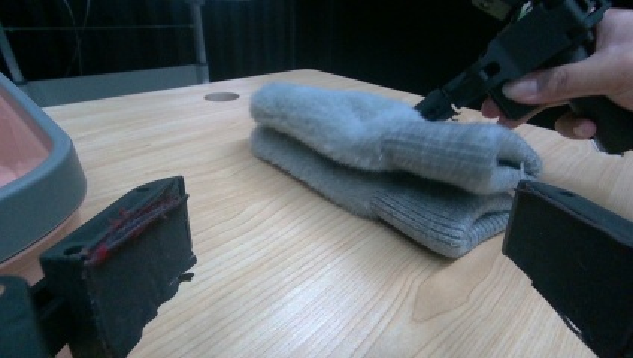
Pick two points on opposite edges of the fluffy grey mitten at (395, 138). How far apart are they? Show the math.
Actual size ≈ 21.5 cm
Endpoints: (251, 103), (537, 173)
Apparent size = √((537 - 251)² + (173 - 103)²) = 294 px
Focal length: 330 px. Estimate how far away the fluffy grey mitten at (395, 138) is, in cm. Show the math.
Depth = focal length · actual size / apparent size = 330 · 21.5 / 294 = 24.1 cm
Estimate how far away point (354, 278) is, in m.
0.176
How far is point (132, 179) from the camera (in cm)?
25.6
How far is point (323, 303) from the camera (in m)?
0.161
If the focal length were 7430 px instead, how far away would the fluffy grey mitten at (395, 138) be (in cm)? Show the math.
Depth = focal length · actual size / apparent size = 7430 · 21.5 / 294 = 543.4 cm
